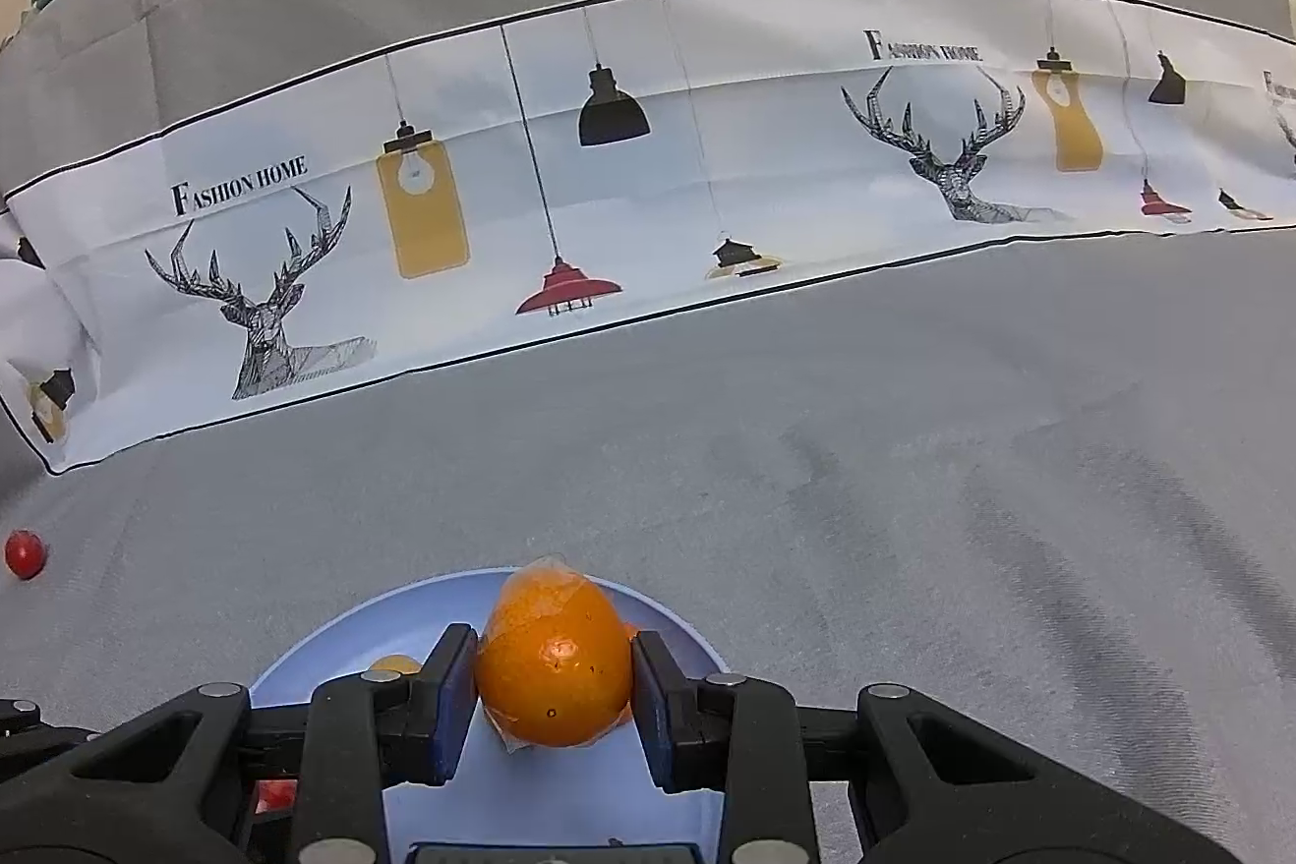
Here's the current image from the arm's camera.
open gripper how much for the wrapped orange fruit near 554,662?
[A] 0.003 meters
[B] 0.006 meters
[C] 0.029 meters
[D] 0.013 meters
[C] 0.029 meters
Checking: how far is the grey cloth from my camera right now?
[A] 0.289 meters
[B] 0.407 meters
[C] 0.803 meters
[D] 0.572 meters
[A] 0.289 meters
How far are the small red fruit near 25,553 and the grey cloth near 957,522 from each other?
[A] 0.547 meters
[B] 0.930 meters
[A] 0.547 meters
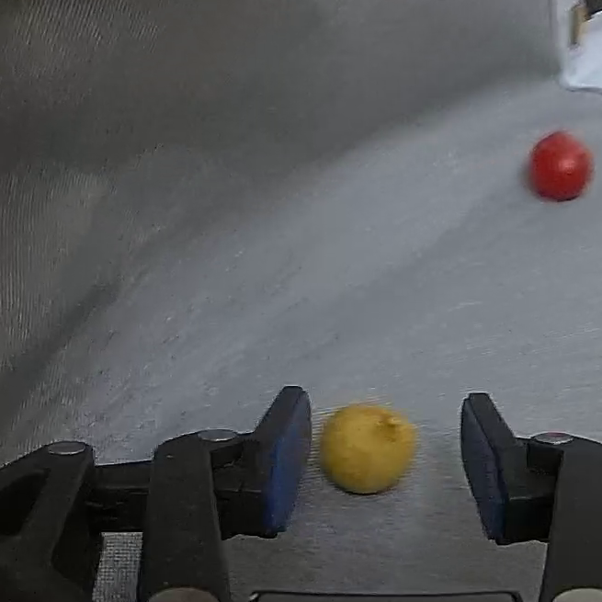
open gripper how much for the red fruit?
[A] 0.095 meters
[B] 0.057 meters
[C] 0.034 meters
[C] 0.034 meters
Checking: how far is the red fruit from my camera right now?
[A] 0.314 meters
[B] 0.155 meters
[C] 1.289 meters
[D] 0.637 meters
[A] 0.314 meters
